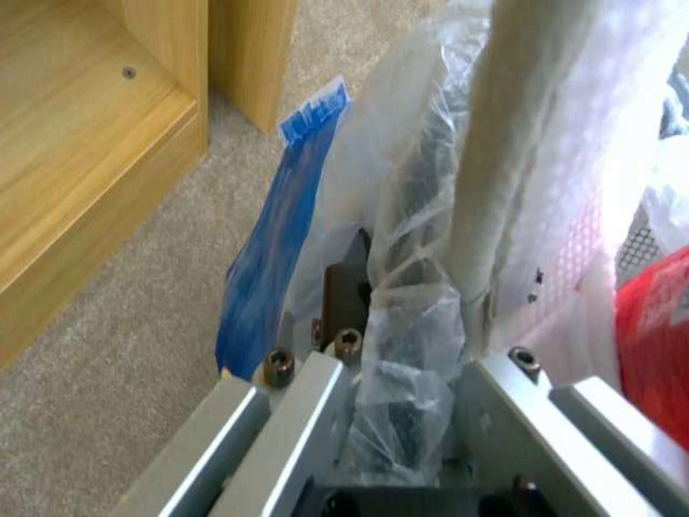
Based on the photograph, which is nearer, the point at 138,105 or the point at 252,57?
the point at 138,105

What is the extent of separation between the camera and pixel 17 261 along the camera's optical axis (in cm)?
30.3

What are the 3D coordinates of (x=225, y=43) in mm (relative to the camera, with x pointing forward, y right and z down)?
(478, -163, -227)

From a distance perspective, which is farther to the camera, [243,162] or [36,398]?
[243,162]

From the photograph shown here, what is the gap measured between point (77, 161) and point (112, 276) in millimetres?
107

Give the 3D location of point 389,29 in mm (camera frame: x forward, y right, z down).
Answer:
(766, 104, -387)

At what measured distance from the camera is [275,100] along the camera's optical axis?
0.515 meters

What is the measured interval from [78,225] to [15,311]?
0.078 metres

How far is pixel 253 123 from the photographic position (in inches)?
21.48

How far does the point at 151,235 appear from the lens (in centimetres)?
43.5

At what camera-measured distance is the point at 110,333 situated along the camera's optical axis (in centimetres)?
38.7

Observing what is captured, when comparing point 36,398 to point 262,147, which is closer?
point 36,398

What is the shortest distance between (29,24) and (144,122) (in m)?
0.147

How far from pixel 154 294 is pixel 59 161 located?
14.0 cm

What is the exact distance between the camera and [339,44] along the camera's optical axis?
706 millimetres

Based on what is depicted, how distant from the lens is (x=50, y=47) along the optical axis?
1.238ft

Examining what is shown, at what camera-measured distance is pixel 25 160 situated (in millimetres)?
331
